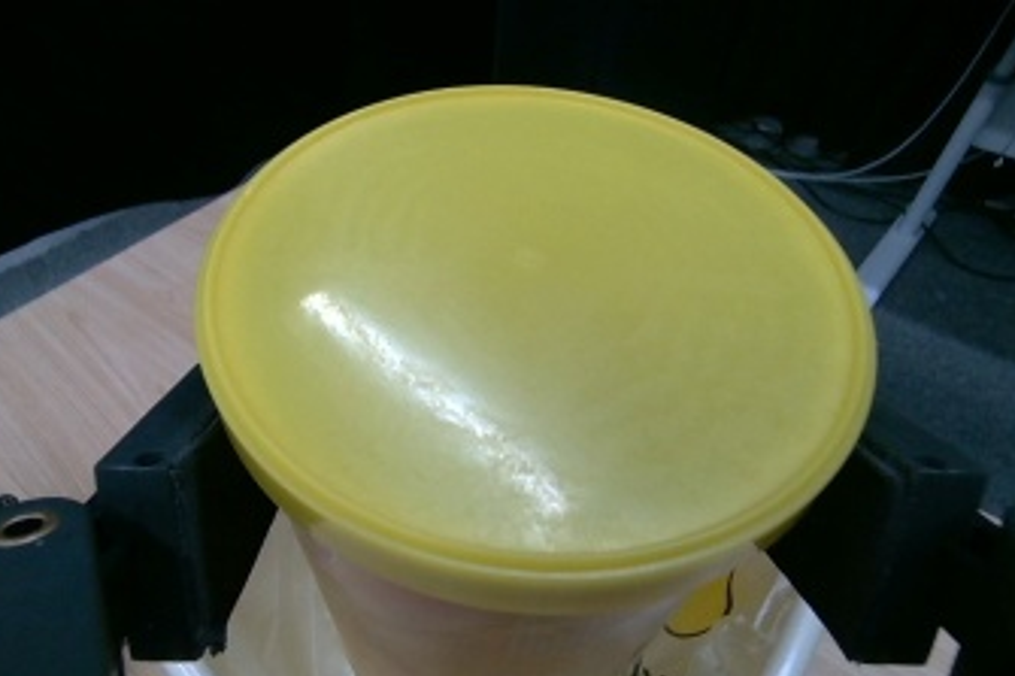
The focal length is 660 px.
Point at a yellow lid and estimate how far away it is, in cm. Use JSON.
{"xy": [537, 341], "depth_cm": 6.9}
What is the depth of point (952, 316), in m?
1.359
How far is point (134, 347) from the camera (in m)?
0.463
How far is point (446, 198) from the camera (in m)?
0.081
